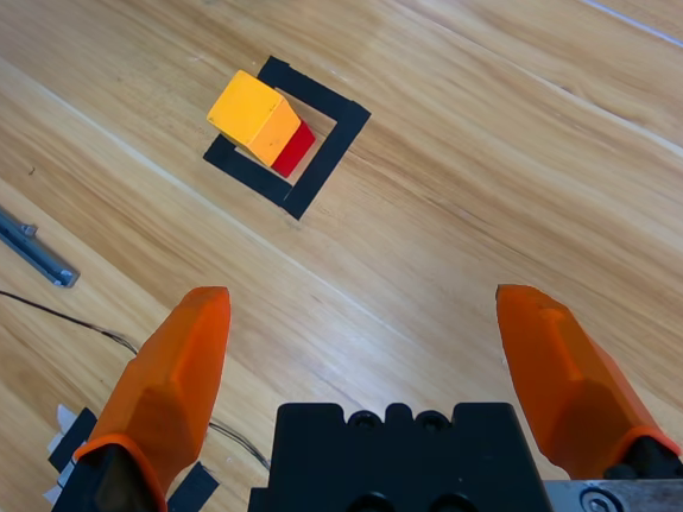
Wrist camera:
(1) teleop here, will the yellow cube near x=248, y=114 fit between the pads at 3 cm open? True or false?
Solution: false
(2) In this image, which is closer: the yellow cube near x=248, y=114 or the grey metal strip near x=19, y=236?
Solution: the yellow cube
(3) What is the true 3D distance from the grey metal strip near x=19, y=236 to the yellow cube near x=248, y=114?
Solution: 0.249 m
